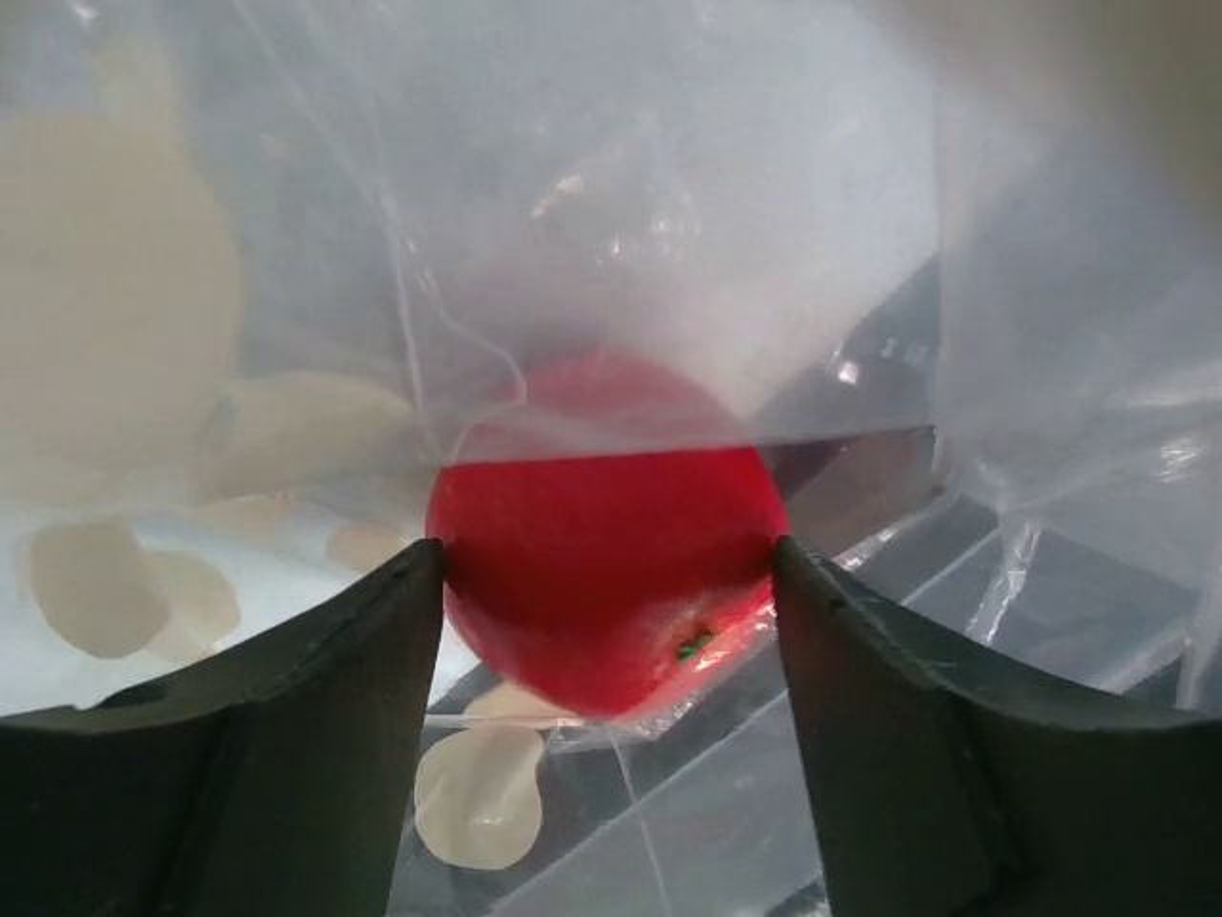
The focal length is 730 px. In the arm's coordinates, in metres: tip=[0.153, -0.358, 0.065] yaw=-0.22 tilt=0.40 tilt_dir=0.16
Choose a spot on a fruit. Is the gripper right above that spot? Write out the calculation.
Fruit: at (608, 574)
Where the gripper would land: (609, 533)
Offset right in the picture ~ -0.005 m
Offset up in the picture ~ 0.005 m (measured parallel to the ground, though from here the point appears below the landing spot)
Picture right, in the arm's axes = (cos(yaw), sin(yaw)) = (cos(-0.22), sin(-0.22)) = (0.976, -0.218)
Picture up, in the arm's axes = (-sin(yaw), cos(yaw)) = (0.218, 0.976)
Move = offset right * picture right + offset up * picture up = -0.005 * (0.976, -0.218) + 0.005 * (0.218, 0.976) = (-0.004, 0.006) m
Goal = tip + move = (0.153, -0.358) + (-0.004, 0.006) = (0.149, -0.352) m
Distance to move = sqrt((-0.004)**2 + 0.006**2) = 0.007 m
Lined up (within 0.02 m)? 0.007 < 0.02, so yes
